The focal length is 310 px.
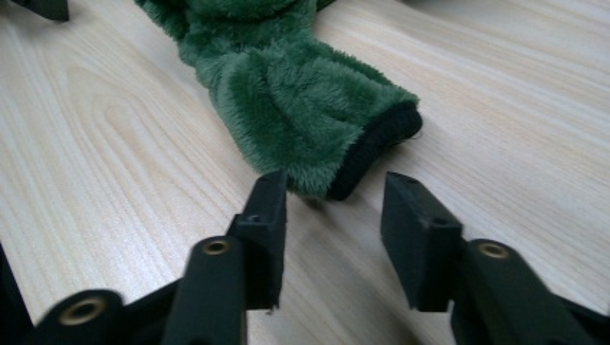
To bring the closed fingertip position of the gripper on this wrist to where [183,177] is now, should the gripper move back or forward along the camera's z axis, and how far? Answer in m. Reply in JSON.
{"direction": "forward", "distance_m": 0.026}

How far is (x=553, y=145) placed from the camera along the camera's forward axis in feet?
0.39

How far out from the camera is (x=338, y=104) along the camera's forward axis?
0.392 ft

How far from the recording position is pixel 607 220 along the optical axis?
0.10 metres

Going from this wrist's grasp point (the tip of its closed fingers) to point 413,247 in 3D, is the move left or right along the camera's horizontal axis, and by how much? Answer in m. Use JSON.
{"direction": "right", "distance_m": 0.017}

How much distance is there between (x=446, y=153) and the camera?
0.12 m

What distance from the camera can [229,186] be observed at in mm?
132

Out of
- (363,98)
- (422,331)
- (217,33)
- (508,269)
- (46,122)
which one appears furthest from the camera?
(46,122)

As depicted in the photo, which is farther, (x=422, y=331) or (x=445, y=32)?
(x=445, y=32)

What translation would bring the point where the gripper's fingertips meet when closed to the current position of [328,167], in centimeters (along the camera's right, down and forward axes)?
(0.0, -0.8, 0.1)

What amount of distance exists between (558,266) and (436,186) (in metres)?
0.04

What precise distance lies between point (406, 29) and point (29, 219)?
202mm

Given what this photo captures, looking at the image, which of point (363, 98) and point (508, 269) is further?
point (363, 98)

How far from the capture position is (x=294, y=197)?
125 mm

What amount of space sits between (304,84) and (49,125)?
0.15 metres

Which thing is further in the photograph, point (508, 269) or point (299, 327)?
point (299, 327)

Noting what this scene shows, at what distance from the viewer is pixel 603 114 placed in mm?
120

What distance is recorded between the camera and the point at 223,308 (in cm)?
5.1

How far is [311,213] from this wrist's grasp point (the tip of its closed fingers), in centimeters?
1.4

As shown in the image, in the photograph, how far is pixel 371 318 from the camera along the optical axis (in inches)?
3.94

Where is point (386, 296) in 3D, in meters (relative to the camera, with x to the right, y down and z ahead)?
(0.027, 0.041, 0.103)

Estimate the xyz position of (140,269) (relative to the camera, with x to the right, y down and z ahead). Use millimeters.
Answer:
(-64, 38, 121)

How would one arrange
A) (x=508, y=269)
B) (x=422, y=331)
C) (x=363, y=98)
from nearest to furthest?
1. (x=508, y=269)
2. (x=422, y=331)
3. (x=363, y=98)

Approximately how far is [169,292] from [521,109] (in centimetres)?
14.1

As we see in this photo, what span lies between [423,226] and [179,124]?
5.02 inches

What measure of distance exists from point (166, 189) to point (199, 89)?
5.7 centimetres

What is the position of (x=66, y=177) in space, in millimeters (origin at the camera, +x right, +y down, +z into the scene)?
(-115, 3, 150)
